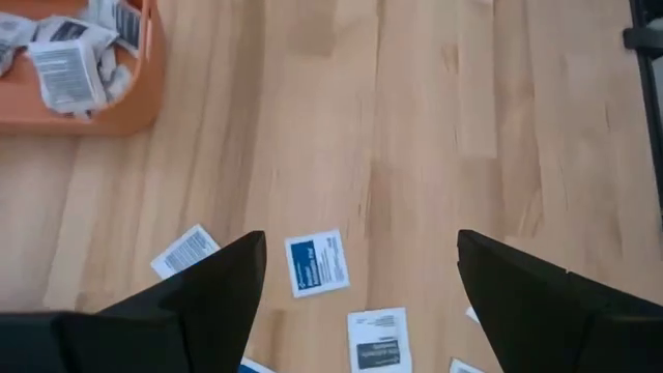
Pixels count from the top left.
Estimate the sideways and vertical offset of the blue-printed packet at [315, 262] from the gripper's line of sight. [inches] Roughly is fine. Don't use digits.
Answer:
one inch left, then four inches down
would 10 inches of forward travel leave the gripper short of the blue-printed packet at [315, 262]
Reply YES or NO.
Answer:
NO
